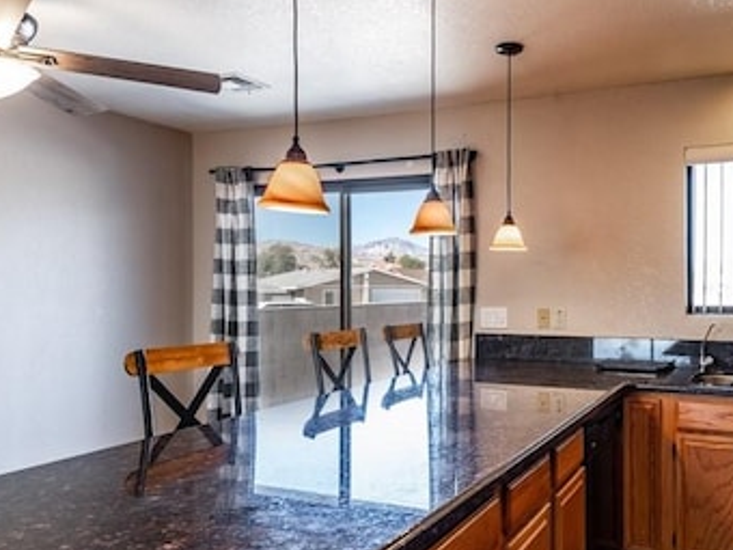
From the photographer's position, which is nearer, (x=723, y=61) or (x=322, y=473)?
(x=322, y=473)

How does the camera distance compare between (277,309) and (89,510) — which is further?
(277,309)

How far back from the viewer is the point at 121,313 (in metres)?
4.48

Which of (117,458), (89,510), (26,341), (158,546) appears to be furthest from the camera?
(26,341)

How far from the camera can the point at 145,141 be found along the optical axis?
4669 millimetres

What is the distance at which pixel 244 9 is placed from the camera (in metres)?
2.79

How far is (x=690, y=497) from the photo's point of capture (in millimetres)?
2704

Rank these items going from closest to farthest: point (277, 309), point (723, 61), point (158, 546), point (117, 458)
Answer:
point (158, 546)
point (117, 458)
point (723, 61)
point (277, 309)

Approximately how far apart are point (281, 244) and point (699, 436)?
2.95m

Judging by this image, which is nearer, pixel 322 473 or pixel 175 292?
pixel 322 473

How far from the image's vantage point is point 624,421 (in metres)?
2.81

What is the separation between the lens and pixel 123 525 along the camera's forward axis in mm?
1207

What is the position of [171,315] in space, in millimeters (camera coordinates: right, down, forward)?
(-1283, 291, 4804)

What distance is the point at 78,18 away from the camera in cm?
296

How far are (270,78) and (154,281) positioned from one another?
173 centimetres

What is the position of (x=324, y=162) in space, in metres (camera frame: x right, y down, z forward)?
(-0.24, -0.68, 4.40)

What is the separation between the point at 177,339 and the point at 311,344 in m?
2.45

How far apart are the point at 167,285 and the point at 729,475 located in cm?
362

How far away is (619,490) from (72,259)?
3.26 meters

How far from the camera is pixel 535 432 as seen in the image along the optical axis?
1784mm

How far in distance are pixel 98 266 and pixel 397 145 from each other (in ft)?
6.31

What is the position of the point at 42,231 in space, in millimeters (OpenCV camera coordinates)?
(-1749, -217, 4062)

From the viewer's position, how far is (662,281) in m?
3.34
